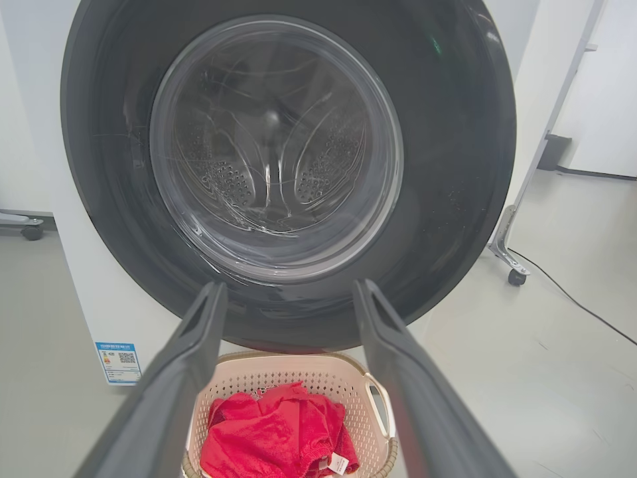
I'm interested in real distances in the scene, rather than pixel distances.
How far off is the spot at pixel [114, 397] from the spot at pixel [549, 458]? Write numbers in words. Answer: eighty centimetres
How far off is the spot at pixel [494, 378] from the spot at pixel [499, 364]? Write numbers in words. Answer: six centimetres
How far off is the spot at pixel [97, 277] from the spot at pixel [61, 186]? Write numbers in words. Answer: thirteen centimetres
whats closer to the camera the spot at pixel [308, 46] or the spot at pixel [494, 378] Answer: the spot at pixel [308, 46]
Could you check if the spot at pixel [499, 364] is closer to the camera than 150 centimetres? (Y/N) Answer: Y
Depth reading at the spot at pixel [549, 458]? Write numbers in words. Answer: sixty-four centimetres
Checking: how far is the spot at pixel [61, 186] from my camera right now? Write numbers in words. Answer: thirty-five centimetres
